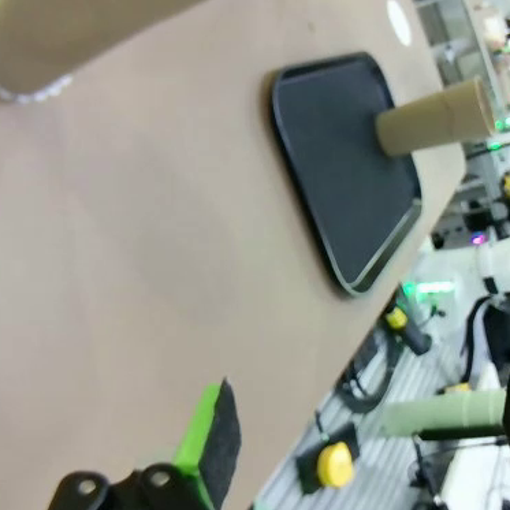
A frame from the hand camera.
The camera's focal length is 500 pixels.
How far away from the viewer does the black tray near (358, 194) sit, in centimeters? 61.4 centimeters
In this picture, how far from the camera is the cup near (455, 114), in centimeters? 63.7 centimeters
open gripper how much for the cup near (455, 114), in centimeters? 6.6 centimeters
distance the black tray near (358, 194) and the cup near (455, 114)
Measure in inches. 6.8 inches
